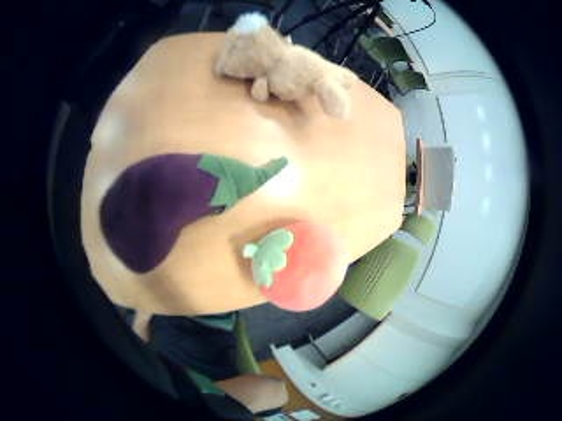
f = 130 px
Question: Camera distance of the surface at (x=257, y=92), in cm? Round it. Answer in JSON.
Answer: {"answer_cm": 12}

